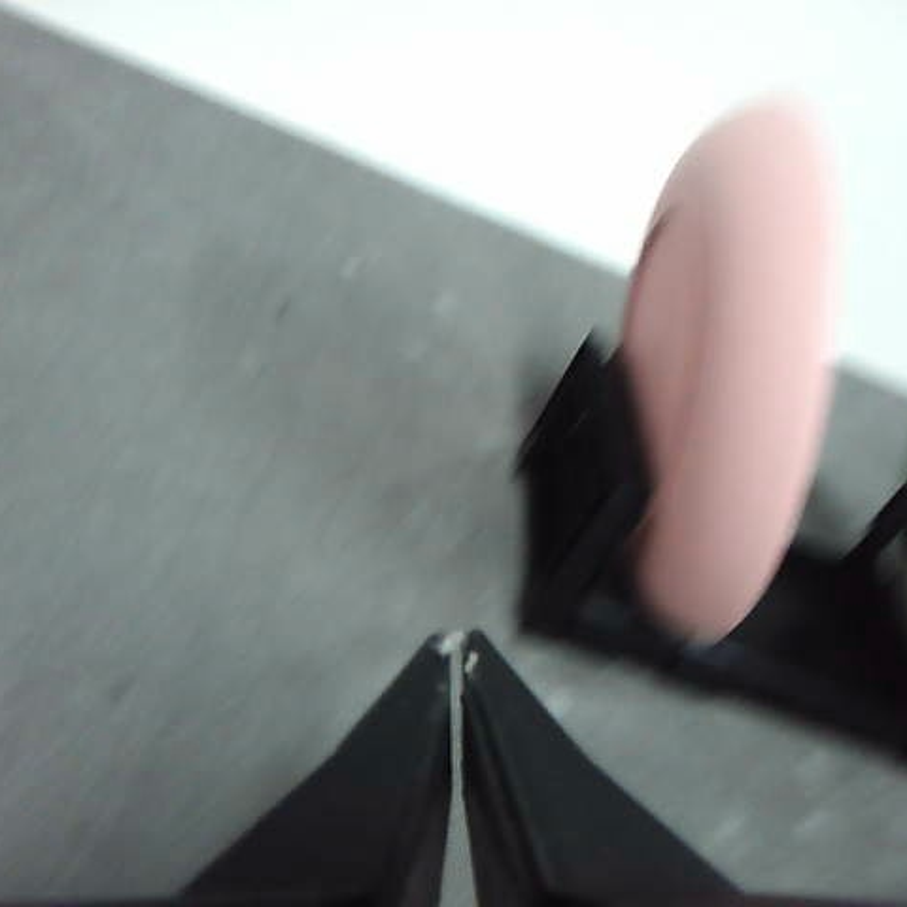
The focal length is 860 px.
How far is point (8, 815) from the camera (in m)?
0.22
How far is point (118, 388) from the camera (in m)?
0.36
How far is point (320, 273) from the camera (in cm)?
52.4
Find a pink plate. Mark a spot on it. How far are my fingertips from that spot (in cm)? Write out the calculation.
Where the fingertips would meet: pixel (463, 660), depth: about 12.3 cm
Pink plate: pixel (726, 367), depth: about 26.5 cm
Forward = object depth - fingertip depth = 26.5 - 12.3 = 14.2 cm
Right of the fingertips: about 8.2 cm
Down from the fingertips: about -5.6 cm
Distance = sqrt(forward^2 + right^2 + down^2) = sqrt(14.2^2 + 8.2^2 + (-5.6)^2) = 17.3 cm
